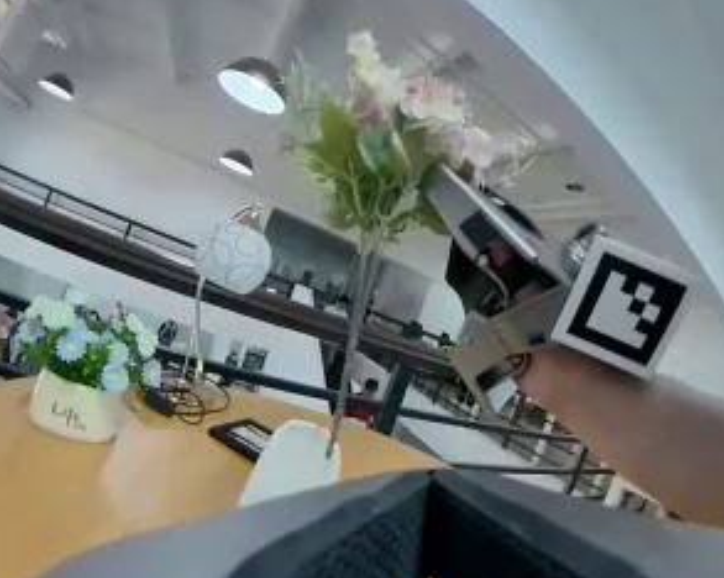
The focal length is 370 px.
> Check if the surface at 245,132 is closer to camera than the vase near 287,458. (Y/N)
N
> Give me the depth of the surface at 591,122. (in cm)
122.0cm
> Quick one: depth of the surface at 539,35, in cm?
110.3cm
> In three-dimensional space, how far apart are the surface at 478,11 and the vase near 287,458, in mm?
1304mm
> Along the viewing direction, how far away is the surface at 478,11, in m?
0.983m
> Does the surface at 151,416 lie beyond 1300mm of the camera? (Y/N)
N
